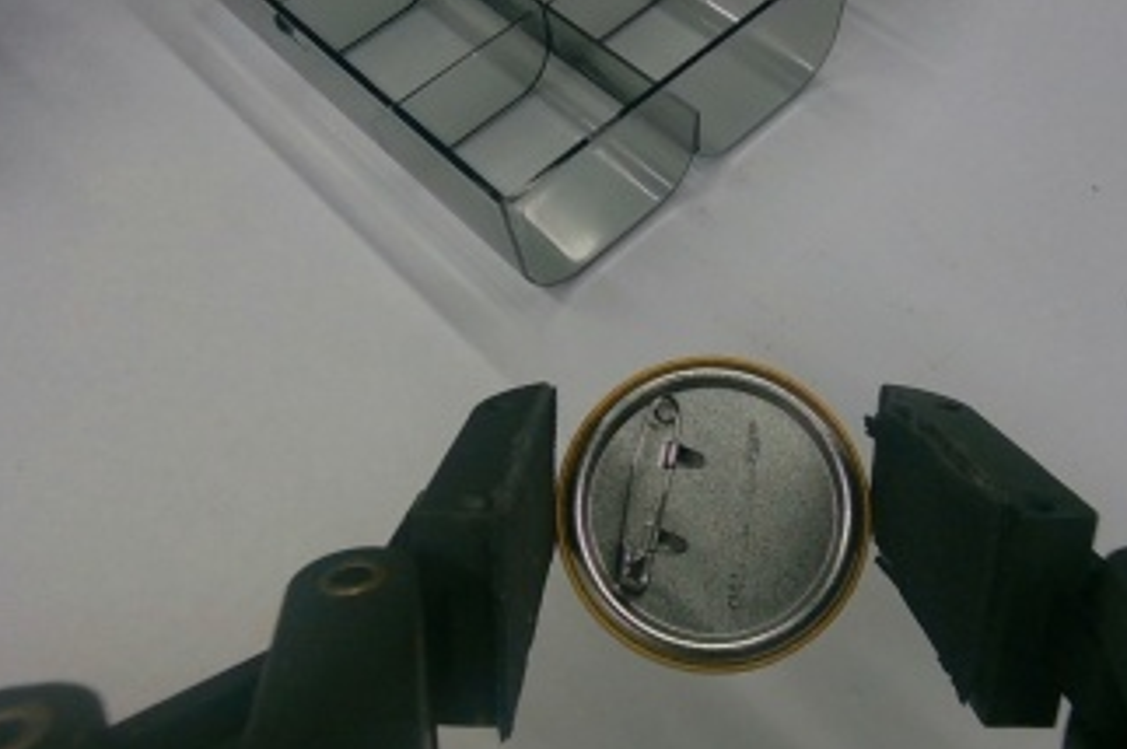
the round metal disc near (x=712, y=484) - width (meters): 0.04
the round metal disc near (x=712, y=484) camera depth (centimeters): 10
